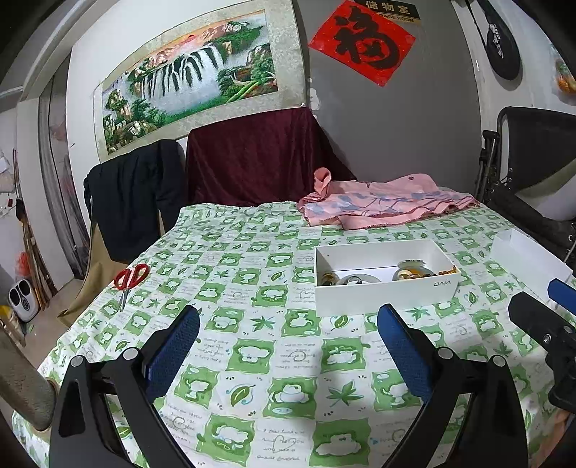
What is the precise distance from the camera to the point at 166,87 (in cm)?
67.5

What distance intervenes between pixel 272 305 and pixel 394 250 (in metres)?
0.191

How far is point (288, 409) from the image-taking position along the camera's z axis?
5.94 inches

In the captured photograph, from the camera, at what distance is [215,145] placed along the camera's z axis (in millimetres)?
621

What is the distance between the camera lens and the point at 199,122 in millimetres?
746

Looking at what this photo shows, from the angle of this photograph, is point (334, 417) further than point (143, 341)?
No

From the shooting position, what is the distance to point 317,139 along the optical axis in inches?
22.94

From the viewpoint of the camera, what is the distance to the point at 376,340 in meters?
0.205

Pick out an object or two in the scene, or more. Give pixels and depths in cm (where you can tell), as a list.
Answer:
- pink floral cloth (382,207)
- white vivo box (387,292): 22.6 cm
- green-and-white frog-print cloth (252,324): 24.9 cm

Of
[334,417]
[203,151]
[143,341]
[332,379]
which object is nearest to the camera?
[334,417]

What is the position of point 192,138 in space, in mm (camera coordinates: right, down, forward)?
(-317, -350, 618)

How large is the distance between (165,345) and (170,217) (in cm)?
85.1

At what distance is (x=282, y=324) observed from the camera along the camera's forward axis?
0.246 m

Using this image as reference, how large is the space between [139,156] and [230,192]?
1.563 feet

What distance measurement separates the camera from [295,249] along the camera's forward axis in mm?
402

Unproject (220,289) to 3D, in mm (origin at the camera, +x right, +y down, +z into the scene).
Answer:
(-102, 66, 316)

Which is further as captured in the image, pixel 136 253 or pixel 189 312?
pixel 136 253

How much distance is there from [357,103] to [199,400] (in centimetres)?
91.5
